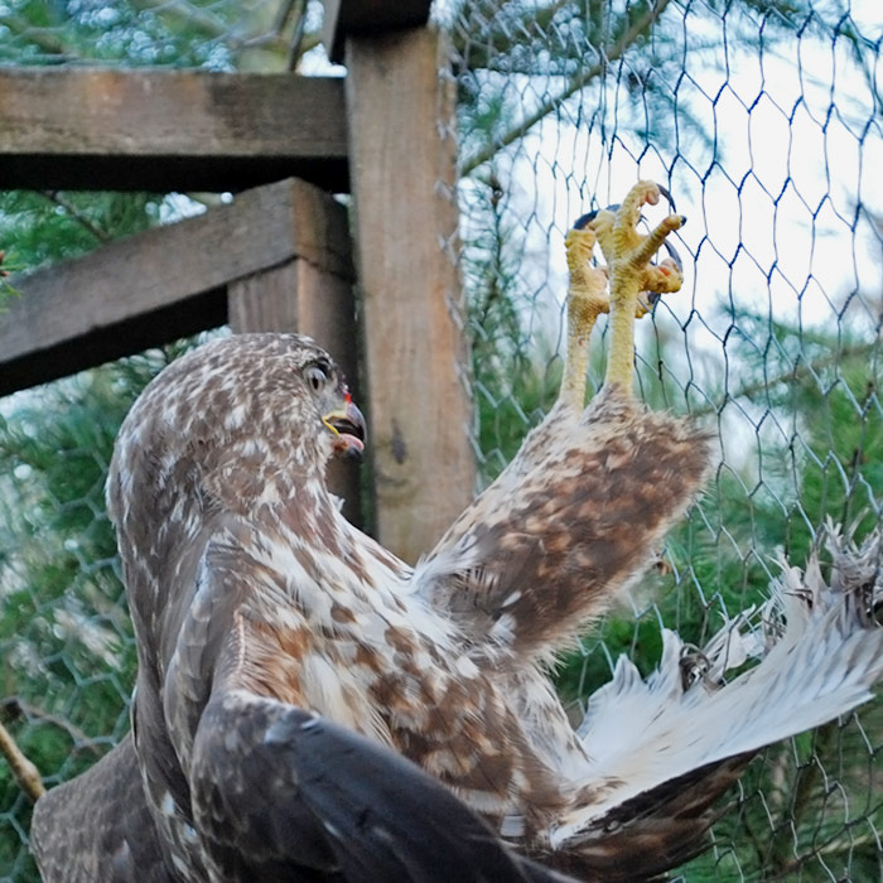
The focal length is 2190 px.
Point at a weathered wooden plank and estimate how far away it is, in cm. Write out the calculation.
Pixel: (410, 286)
Edge pixels: (391, 37), (421, 551)
Apparent span = sqrt((421 - 391)^2 + (551 - 37)^2) = 515 px
Physical span: about 40.0 cm
Depth = focal length * physical span / apparent span = 2190 * 40.0 / 515 = 170.1 cm
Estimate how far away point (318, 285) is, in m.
1.715
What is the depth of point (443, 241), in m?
1.718
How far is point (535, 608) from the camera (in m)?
1.519
